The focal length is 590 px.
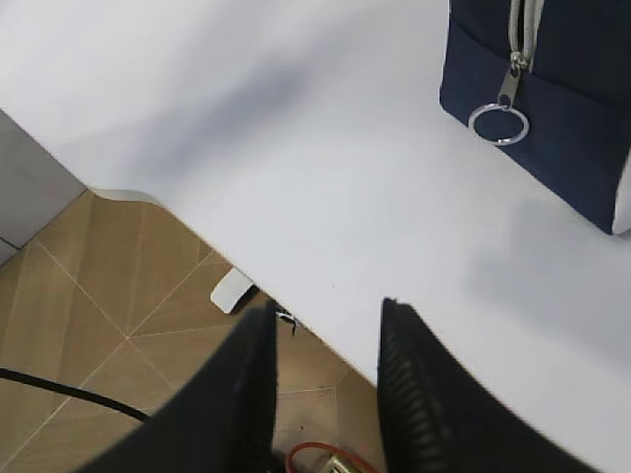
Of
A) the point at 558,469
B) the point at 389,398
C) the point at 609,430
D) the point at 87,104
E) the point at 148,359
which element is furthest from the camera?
the point at 148,359

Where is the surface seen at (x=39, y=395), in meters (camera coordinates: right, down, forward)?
(-0.632, 0.363, 1.394)

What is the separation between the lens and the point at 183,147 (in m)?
0.44

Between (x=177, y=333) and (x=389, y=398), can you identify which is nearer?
(x=389, y=398)

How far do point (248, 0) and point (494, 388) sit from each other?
37.1cm

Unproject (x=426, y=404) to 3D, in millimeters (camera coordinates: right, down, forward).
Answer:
(15, 23, 81)

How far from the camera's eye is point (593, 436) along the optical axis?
291 mm

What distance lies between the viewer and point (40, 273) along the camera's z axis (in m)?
1.56

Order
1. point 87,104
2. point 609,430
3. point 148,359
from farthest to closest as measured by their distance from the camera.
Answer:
point 148,359, point 87,104, point 609,430

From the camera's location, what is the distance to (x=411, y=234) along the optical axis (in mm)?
365

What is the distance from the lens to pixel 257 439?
9.6 centimetres

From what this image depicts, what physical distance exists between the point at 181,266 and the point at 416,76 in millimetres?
1113

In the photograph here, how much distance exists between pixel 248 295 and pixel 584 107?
3.755 ft

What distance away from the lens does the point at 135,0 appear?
54.0cm

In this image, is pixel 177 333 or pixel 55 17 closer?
pixel 55 17

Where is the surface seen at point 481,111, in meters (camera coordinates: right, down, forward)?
(0.085, -0.064, 0.298)

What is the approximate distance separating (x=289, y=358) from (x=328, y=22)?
2.867 ft

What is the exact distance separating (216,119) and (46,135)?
0.15 m

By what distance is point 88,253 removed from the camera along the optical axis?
1546 millimetres

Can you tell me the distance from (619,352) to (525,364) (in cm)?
4.7

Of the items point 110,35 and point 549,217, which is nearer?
point 549,217

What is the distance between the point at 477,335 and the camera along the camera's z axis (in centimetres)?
32.7

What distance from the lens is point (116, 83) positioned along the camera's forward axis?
0.50 m
